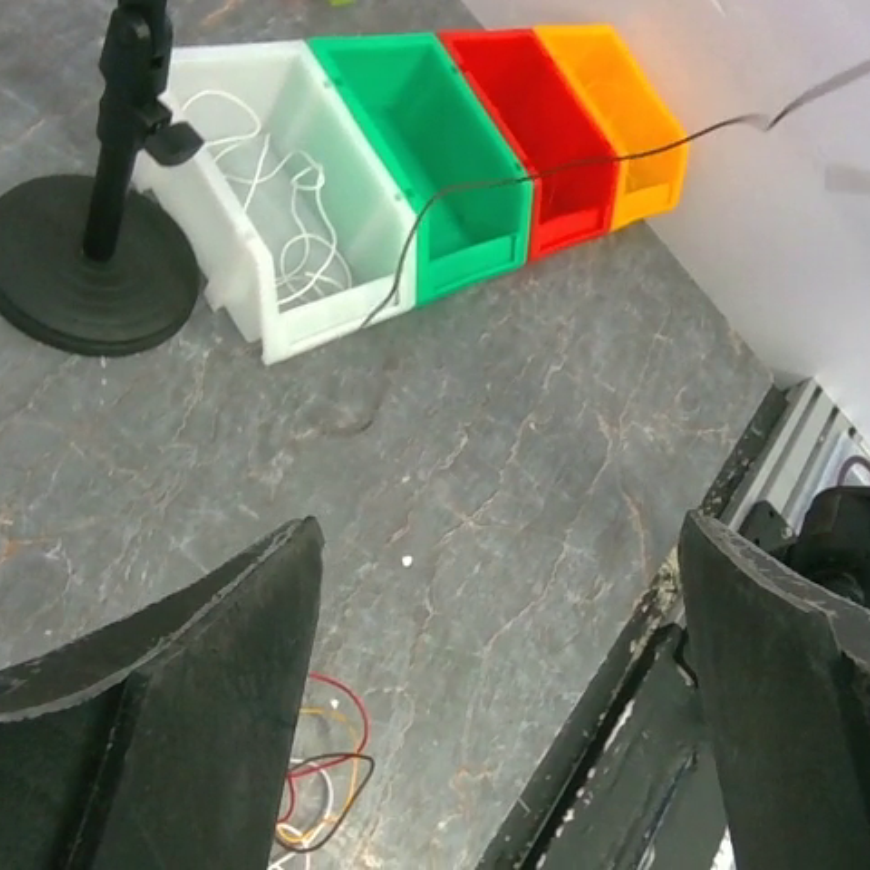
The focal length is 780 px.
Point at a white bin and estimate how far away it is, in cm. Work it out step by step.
Location: (298, 316)
Edge pixels: (189, 238), (357, 131)
Size in pixels = sqrt((357 - 189)^2 + (238 - 131)^2) = 199 px
True size ≈ 12.7 cm
Distance from the camera = focal length * true size / size in pixels = 780 * 12.7 / 199 = 49.8 cm
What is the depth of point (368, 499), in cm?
49.6
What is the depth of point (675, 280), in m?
0.784
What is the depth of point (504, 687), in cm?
49.8
